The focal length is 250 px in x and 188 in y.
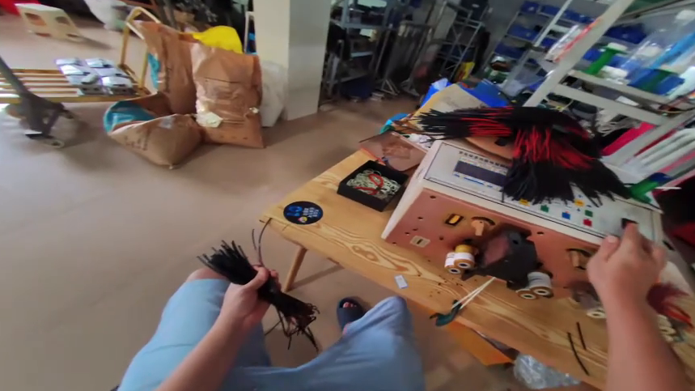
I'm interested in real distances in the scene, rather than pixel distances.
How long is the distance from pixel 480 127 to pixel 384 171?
0.401 meters

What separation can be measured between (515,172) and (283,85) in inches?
89.93

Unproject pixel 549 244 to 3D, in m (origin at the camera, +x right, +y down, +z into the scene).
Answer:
(0.364, 0.118, 0.418)

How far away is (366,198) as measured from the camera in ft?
2.433

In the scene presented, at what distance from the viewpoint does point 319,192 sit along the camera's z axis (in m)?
0.732

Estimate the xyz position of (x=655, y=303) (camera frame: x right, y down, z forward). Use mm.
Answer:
(841, 393, 603)

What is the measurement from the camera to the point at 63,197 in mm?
1801

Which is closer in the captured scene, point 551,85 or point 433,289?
point 433,289

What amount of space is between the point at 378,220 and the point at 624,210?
52.0 centimetres

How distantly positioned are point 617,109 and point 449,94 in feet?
1.943

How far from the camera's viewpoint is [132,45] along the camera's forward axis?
2.234 metres

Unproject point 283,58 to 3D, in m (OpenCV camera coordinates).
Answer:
(-0.475, -1.371, 1.966)

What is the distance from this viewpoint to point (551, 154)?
421 mm

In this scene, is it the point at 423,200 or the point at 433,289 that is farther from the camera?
the point at 433,289

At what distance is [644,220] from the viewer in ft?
1.353

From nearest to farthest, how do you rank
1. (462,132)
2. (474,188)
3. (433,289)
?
(474,188) < (462,132) < (433,289)

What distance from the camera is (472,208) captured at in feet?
1.389

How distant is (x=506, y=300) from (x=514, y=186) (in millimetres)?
407

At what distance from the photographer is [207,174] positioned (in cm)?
173.8

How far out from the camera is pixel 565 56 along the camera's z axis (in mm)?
568

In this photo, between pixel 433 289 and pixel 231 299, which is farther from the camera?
pixel 433 289

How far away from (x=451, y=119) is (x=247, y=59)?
1704 millimetres

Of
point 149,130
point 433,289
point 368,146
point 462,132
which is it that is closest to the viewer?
point 462,132
